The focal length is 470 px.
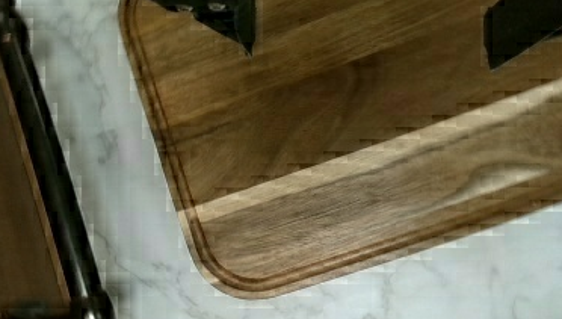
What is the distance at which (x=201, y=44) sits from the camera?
1.325ft

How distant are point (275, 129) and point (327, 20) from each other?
4.08 inches

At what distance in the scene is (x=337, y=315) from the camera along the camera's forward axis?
1.262 feet

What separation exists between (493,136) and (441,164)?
46mm

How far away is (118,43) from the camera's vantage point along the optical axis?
1.381 ft

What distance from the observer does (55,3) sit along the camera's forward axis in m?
0.431

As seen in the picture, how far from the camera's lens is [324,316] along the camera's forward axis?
1.264 ft

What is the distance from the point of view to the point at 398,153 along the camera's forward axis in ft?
1.250

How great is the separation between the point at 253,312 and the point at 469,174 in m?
0.208

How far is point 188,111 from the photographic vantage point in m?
0.398

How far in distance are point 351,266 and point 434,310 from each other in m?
0.074

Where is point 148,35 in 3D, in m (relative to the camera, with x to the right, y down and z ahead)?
(-0.117, -0.110, 0.409)

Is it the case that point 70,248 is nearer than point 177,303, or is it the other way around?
point 70,248

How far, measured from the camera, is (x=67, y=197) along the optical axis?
12.92 inches

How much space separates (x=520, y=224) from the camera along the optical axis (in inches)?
14.89

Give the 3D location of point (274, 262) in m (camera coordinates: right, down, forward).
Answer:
(-0.006, 0.083, 0.379)

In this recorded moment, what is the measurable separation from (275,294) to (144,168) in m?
0.156

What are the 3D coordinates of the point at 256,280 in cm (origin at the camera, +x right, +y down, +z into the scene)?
(-2.0, 9.7, 37.9)

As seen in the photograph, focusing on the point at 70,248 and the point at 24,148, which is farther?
the point at 24,148

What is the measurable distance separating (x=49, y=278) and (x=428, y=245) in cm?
30.3

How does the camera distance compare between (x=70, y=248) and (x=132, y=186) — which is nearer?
(x=70, y=248)
